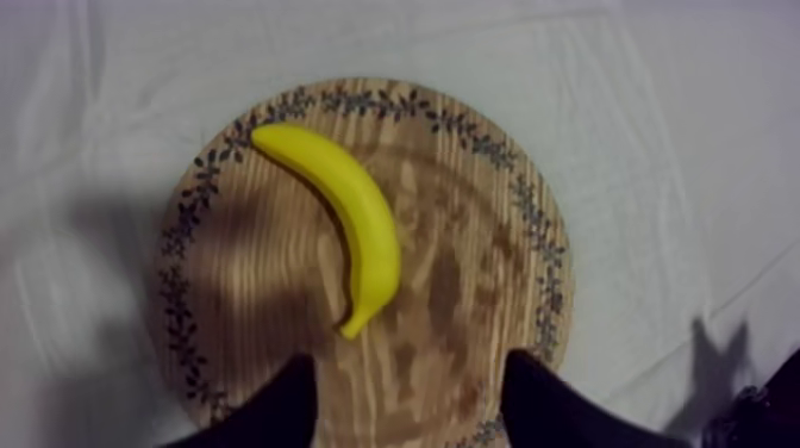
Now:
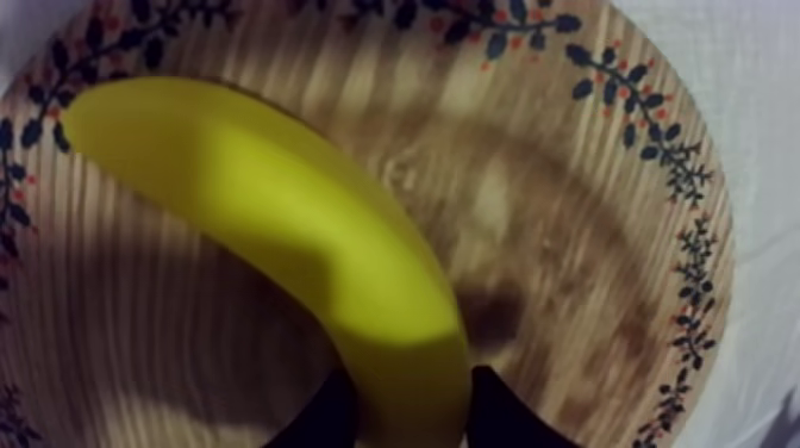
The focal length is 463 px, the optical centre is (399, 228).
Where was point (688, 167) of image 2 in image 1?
[501, 153]
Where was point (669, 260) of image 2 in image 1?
[507, 200]
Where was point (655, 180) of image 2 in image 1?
[483, 161]
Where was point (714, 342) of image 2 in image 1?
[564, 249]
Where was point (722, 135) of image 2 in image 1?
[534, 142]
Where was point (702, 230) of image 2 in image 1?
[523, 182]
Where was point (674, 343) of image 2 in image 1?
[533, 249]
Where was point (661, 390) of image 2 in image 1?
[538, 280]
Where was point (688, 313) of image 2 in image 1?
[534, 230]
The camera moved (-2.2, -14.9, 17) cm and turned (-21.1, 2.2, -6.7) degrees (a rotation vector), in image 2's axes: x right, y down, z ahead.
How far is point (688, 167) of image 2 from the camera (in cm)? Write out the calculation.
In image 1: (501, 153)
Lens distortion: too large to triangulate
Depth ≈ 14.3 cm
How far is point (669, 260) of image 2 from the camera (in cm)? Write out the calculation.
In image 1: (507, 200)
Lens distortion: too large to triangulate
Depth ≈ 15.5 cm
